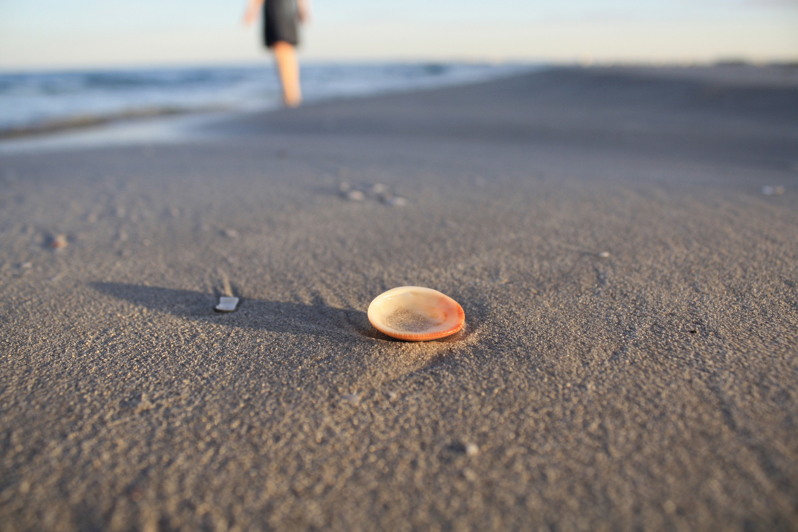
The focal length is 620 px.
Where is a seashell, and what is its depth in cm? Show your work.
Location: (415, 314)
Edge pixels: (369, 310), (464, 317)
Apparent size = sqrt((464 - 369)**2 + (317 - 310)**2) = 95 px
True size ~ 4.7 cm
Depth = focal length * true size / apparent size = 620 * 4.7 / 95 = 30.7 cm
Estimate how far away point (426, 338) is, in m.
0.285
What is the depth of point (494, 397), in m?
0.252
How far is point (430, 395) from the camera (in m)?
0.254
